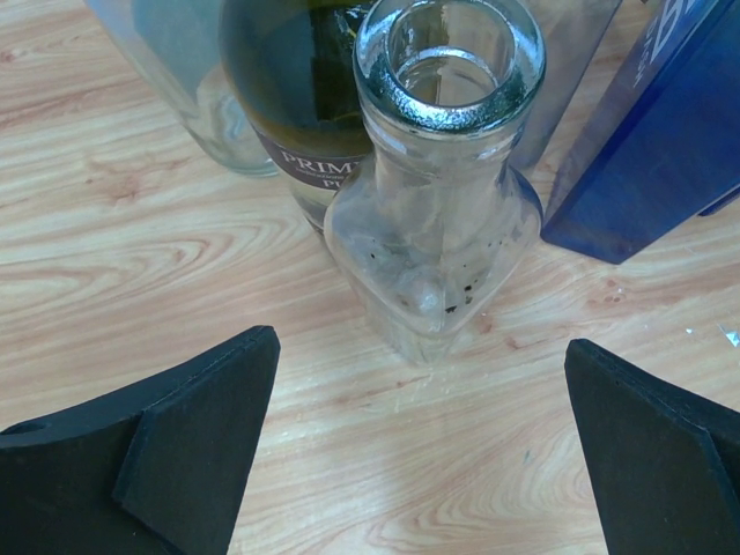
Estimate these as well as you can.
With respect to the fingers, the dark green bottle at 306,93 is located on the left.
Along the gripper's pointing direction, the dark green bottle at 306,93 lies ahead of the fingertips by 5.4 centimetres.
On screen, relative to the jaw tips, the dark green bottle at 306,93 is higher.
